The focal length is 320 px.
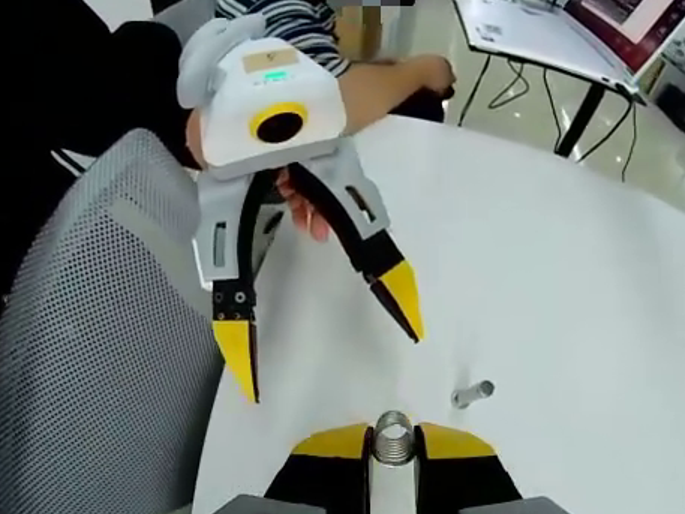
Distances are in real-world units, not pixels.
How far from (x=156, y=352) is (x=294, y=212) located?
0.164m

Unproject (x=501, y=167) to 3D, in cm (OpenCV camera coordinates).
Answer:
(20.2, -12.2, 36.6)

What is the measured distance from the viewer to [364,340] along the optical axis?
0.256 metres

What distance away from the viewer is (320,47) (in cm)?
34.9

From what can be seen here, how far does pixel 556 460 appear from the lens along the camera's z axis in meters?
0.181

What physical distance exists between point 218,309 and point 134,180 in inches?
5.11

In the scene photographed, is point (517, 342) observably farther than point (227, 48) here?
Yes

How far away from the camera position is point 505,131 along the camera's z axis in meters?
1.415

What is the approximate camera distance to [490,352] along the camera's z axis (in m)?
0.241

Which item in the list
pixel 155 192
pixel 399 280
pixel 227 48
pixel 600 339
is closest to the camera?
pixel 227 48

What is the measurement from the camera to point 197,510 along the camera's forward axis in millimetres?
181

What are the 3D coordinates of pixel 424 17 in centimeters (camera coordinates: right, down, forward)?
(66.9, -229.4, 229.5)

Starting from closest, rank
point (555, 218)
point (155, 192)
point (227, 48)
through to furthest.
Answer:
point (227, 48) → point (155, 192) → point (555, 218)

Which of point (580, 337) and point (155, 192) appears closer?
point (155, 192)

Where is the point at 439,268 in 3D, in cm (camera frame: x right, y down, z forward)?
(9.1, 1.0, 28.9)

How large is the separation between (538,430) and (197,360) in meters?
0.308

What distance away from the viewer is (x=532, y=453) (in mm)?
189

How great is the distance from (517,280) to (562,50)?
0.358 metres

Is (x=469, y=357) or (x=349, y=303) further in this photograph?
(x=349, y=303)

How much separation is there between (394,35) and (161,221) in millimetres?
2421

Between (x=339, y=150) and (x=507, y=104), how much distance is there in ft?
6.267

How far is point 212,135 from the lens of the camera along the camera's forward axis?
0.428 ft

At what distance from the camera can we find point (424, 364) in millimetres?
241
